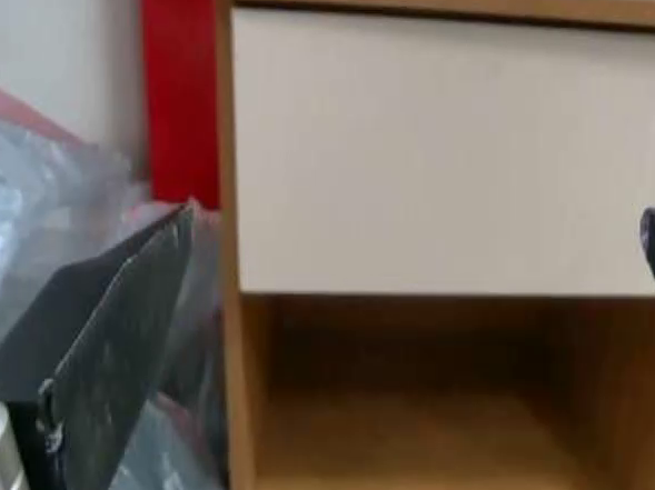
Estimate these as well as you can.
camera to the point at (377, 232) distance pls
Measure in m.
approximately 0.375 meters
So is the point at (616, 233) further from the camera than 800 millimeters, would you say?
no
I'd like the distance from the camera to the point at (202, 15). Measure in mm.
approximately 798 millimeters
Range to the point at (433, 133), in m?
approximately 0.352 meters
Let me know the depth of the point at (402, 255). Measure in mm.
approximately 381 millimeters
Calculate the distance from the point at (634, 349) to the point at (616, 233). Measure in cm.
approximately 19.4 centimeters
